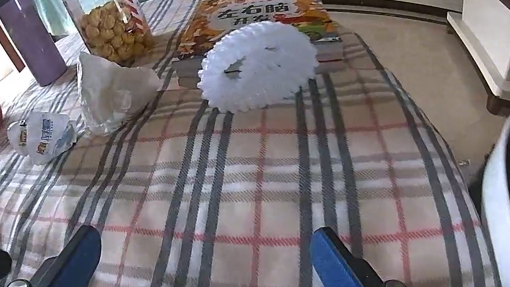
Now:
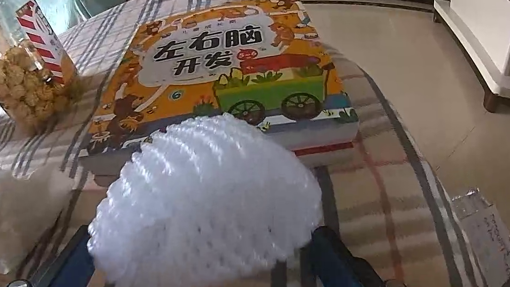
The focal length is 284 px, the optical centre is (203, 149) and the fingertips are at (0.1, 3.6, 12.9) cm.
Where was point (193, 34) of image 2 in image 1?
[243, 6]
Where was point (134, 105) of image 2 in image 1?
[208, 38]
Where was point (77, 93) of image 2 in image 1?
[151, 44]
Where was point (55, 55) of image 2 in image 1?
[139, 12]
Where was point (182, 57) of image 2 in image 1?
[237, 17]
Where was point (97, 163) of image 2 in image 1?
[184, 65]
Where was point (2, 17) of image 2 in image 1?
out of view
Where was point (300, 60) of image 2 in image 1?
[312, 19]
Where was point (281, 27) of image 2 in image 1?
[300, 3]
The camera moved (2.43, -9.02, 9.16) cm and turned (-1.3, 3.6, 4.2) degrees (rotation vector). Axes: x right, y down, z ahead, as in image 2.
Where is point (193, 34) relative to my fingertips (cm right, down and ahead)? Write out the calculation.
Match in image 1: (243, 6)
Lens distortion: too large to triangulate
Depth ≈ 21.9 cm
Right of the camera ≈ -0.8 cm
Down from the camera ≈ -9.5 cm
Offset = (right, down, depth) - fingertips = (-0.8, -9.5, 21.9) - (0.1, 3.6, 12.9) = (-0.9, -13.1, 9.0) cm
Between the fingers? no
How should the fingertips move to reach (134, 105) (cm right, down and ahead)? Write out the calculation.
Match in image 1: (208, 38)
Lens distortion: too large to triangulate
Depth ≈ 17.9 cm
Right of the camera ≈ -4.5 cm
Down from the camera ≈ -2.9 cm
Offset = (right, down, depth) - fingertips = (-4.5, -2.9, 17.9) - (0.1, 3.6, 12.9) = (-4.6, -6.5, 5.0) cm
Between the fingers? no
